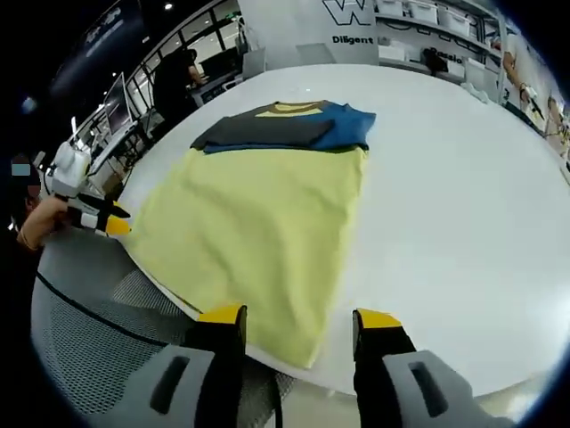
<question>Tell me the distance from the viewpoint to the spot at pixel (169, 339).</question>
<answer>13.2 cm</answer>
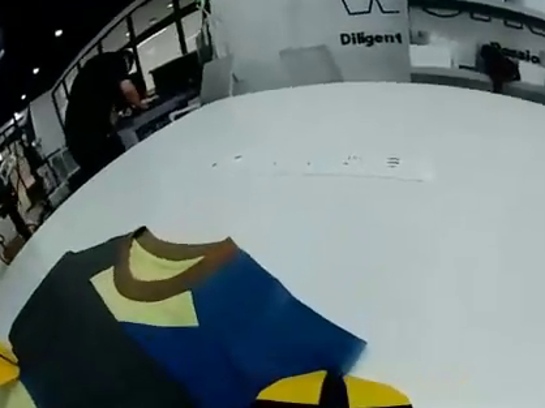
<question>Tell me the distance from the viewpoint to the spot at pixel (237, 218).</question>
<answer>24.6 cm</answer>
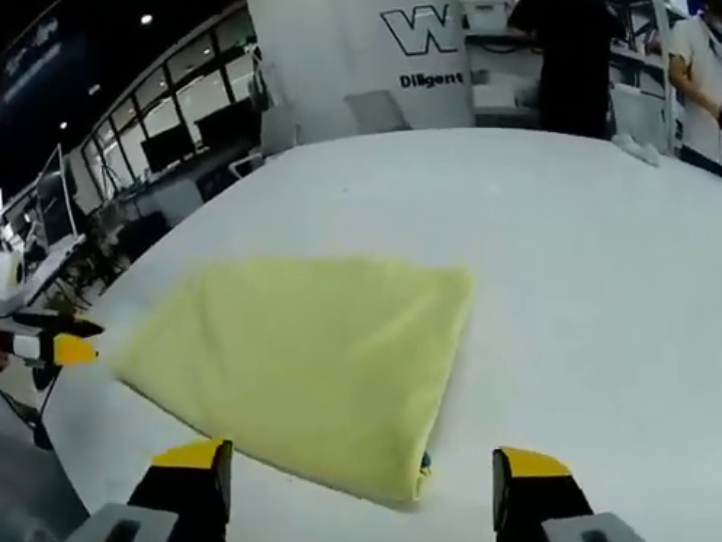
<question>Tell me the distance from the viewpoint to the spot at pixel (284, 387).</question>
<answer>21.4 cm</answer>
